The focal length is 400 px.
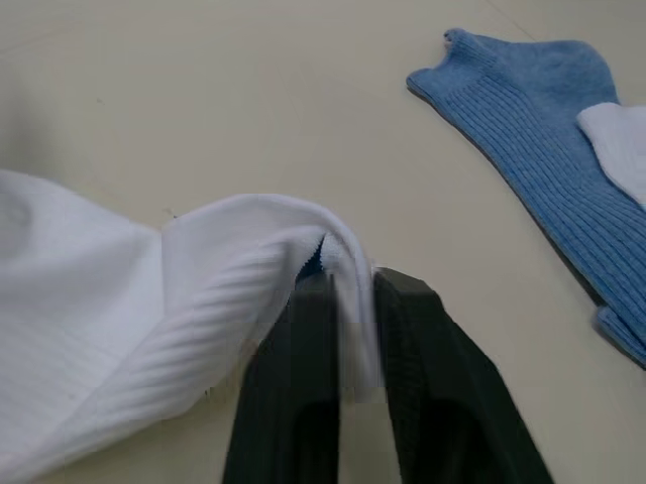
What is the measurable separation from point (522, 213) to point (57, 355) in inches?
6.47

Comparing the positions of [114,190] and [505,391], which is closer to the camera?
[505,391]

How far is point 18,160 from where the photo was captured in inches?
6.22

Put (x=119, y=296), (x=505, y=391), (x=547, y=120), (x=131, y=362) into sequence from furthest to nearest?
(x=547, y=120) → (x=119, y=296) → (x=131, y=362) → (x=505, y=391)

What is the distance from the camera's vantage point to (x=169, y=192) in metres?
0.15

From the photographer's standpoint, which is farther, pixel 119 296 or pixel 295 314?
pixel 119 296

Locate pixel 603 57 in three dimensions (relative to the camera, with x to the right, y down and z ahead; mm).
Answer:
(155, -102, 215)

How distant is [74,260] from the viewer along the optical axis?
0.12 meters

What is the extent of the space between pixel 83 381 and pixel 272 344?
0.07m

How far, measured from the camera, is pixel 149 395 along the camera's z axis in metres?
0.08

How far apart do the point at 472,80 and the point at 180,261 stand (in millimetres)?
163

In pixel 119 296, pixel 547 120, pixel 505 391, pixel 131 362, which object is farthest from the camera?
pixel 547 120

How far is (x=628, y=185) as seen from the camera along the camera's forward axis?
0.495 feet

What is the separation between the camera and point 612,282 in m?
0.13

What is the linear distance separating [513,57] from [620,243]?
0.373ft

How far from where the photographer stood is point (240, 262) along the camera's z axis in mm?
87

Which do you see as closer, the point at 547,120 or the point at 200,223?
the point at 200,223

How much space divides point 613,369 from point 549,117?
0.369ft

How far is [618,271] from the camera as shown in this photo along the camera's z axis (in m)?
0.13

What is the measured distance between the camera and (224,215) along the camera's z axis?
11.4 centimetres

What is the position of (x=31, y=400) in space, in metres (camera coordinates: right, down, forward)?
(-0.072, 0.039, 0.097)

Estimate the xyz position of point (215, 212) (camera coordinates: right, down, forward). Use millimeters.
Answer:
(-31, -9, 116)

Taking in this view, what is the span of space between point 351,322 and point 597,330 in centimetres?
9.8
